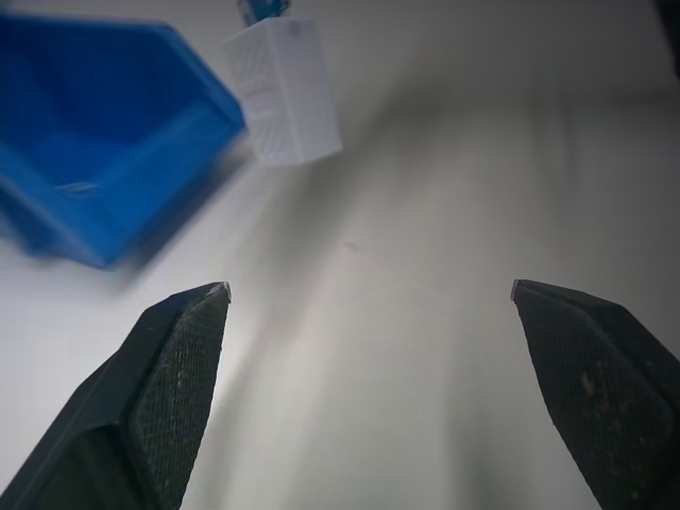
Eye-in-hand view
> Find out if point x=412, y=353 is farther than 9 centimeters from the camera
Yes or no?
Yes
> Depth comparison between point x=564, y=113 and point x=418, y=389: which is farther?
Point x=564, y=113
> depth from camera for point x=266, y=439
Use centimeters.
Approx. 14.0 centimeters
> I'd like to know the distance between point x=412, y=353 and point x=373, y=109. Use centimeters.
Approx. 20.0 centimeters
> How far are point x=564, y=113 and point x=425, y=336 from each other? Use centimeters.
Approx. 21.5 centimeters
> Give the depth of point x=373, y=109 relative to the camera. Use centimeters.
Approx. 30.0 centimeters
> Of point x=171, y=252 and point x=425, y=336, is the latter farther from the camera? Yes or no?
No
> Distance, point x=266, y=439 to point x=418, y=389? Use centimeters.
Approx. 5.5 centimeters
